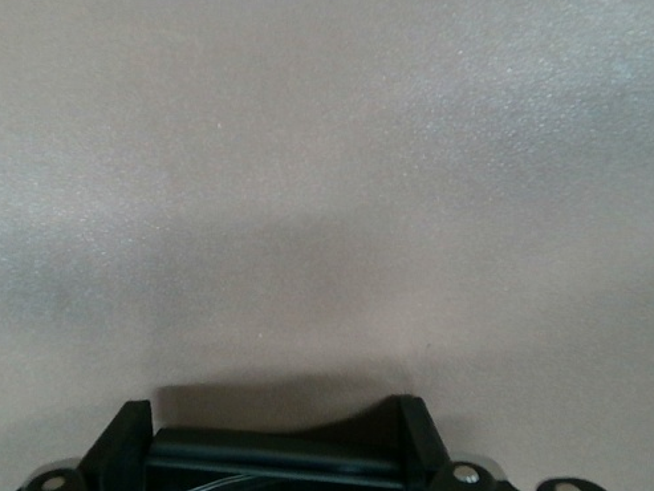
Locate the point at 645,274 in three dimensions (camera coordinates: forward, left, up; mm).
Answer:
(143, -87, -8)

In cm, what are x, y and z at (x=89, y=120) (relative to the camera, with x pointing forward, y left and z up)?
(14.4, 6.9, 3.6)

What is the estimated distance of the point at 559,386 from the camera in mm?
148

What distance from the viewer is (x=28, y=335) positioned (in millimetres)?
153

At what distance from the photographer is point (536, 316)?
0.479ft

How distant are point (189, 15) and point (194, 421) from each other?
118 millimetres

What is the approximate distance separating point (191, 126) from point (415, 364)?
93 mm

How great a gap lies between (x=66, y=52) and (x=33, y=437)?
0.117 m

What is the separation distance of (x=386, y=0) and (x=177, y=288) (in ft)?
0.328

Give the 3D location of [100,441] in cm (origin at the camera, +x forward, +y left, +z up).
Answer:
(12.8, 5.7, -4.9)

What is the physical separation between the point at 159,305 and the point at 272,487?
2.34 inches

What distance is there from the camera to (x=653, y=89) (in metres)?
0.137

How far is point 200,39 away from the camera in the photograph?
14.0 centimetres

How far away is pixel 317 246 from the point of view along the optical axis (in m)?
0.146

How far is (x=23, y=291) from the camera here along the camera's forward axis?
0.151 metres

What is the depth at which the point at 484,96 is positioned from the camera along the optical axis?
0.457 ft

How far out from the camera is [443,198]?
14.3 cm

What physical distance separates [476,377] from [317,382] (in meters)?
0.046
